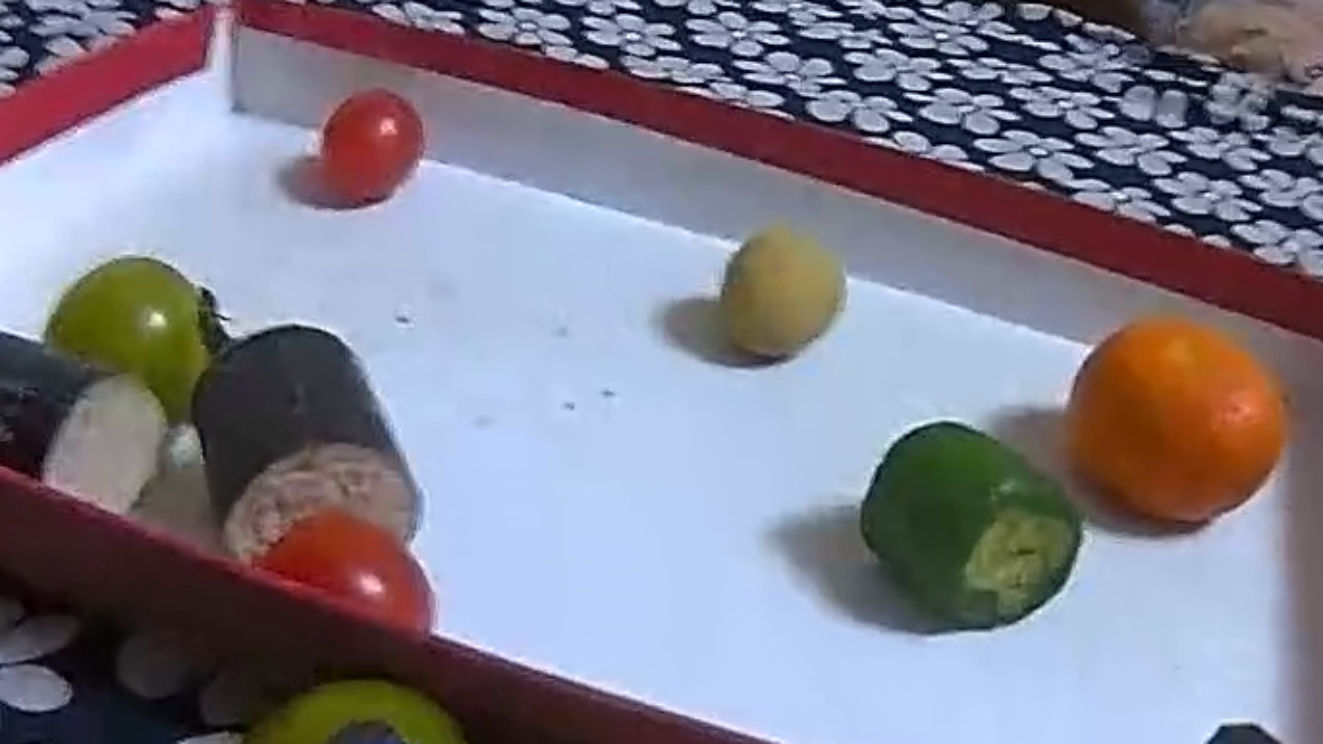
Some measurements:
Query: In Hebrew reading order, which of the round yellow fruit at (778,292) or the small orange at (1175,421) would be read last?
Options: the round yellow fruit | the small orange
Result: the round yellow fruit
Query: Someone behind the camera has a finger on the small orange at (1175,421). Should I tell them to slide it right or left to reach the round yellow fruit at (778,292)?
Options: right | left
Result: left
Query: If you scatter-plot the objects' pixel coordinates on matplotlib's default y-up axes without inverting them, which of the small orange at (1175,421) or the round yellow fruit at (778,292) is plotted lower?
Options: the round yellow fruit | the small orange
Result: the round yellow fruit
